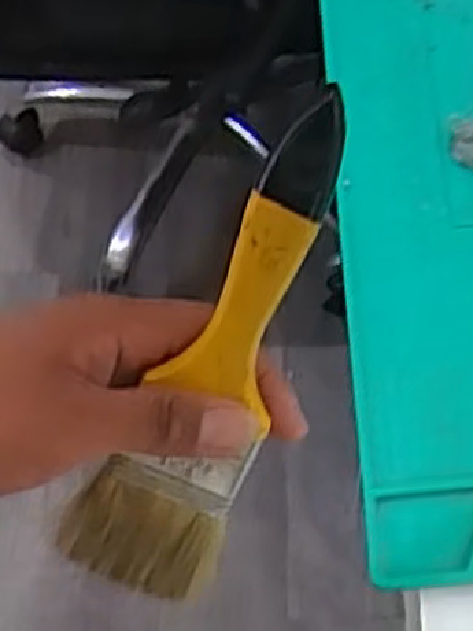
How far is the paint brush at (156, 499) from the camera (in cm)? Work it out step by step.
Edges: (337, 86), (65, 558)
Physical span parallel to the image plane ≈ 18.9 cm
Apparent span = √((337 - 65)² + (558 - 86)²) = 545 px
Focal length ≈ 1070 px
Distance from the camera = focal length · physical span / apparent span = 1070 · 18.9 / 545 = 37.1 cm
